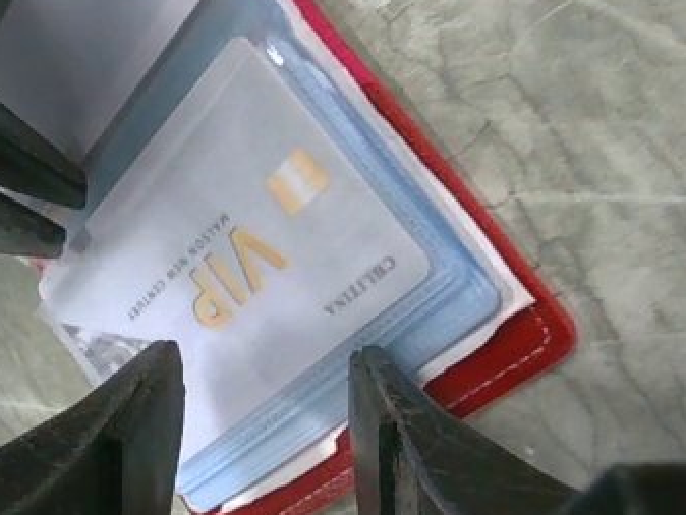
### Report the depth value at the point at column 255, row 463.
6.7 in

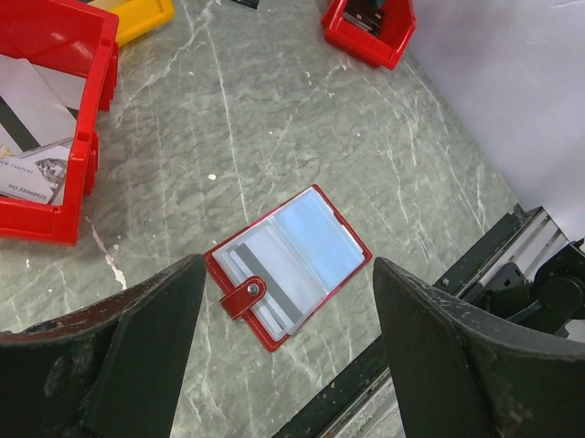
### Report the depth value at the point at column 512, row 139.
24.2 in

